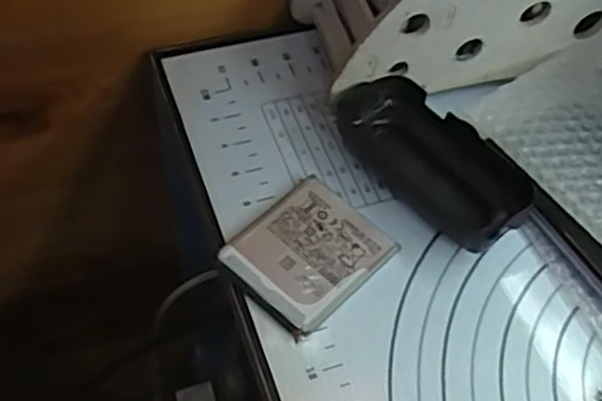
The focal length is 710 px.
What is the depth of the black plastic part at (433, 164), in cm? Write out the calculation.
Edges: (342, 91), (511, 228)
Actual size ≈ 11.5 cm
Size in pixels = sqrt((511 - 342)^2 + (228 - 91)^2) = 218 px
Distance from the camera = focal length * actual size / size in pixels = 710 * 11.5 / 218 = 37.5 cm
